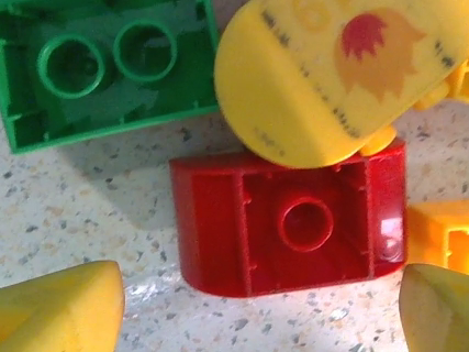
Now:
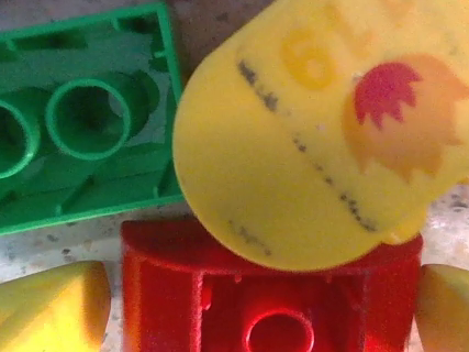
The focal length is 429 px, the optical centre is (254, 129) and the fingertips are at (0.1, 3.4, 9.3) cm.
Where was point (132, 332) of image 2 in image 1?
[189, 233]
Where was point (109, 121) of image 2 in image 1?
[159, 54]
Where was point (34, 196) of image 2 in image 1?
[102, 112]
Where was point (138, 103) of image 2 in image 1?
[181, 41]
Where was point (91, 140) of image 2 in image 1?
[146, 67]
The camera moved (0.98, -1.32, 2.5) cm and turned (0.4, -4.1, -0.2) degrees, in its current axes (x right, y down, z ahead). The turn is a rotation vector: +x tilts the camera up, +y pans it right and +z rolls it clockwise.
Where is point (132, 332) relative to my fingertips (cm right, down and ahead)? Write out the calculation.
In image 1: (189, 233)
Lens distortion: small
Corrected for the turn = (189, 233) rotated by (-0.4, 4.1, 0.2) degrees = (220, 235)
Disparity in y = 235 - 332 = -97 px
Pixels from centre = 235 - 129 = 106 px
Depth = (focal length · move down - pixels from centre · move ahead) / disparity = (429 · (-1.32) - 106 · 2.5) / (-97) = (-566.28 - 265) / (-97) = -831.28 / (-97) = 8.6 cm
Right of the camera = (x - centre x) · depth / focal length = (132 - 254) · 8.6 / 429 = -2.4 cm
Down from the camera = (y - centre y) · depth / focal length = (332 - 129) · 8.6 / 429 = 4.1 cm
Offset = (right, down, depth) - fingertips = (-2.4, 4.1, 8.6) - (0.1, 3.4, 9.3) = (-2.5, 0.7, -0.7) cm
Would the fingertips close on that exact spot? maybe
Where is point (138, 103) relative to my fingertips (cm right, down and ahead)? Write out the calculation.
In image 1: (181, 41)
Lens distortion: small
Corrected for the turn = (181, 41) rotated by (-0.4, 4.1, 0.2) degrees = (213, 45)
Disparity in x = 213 - 138 = 75 px
Pixels from centre = 213 - 254 = -41 px
Depth = (focal length · move right - pixels from centre · move ahead) / disparity = (429 · 0.98 - (-41) · 2.5) / 75 = (420.42 - (-102.5)) / 75 = 522.92 / 75 = 7.0 cm
Right of the camera = (x - centre x) · depth / focal length = (138 - 254) · 7.0 / 429 = -1.9 cm
Down from the camera = (y - centre y) · depth / focal length = (103 - 129) · 7.0 / 429 = -0.4 cm
Offset = (right, down, depth) - fingertips = (-1.9, -0.4, 7.0) - (0.1, 3.4, 9.3) = (-2.0, -3.8, -2.3) cm
Would the fingertips close on that exact spot? no
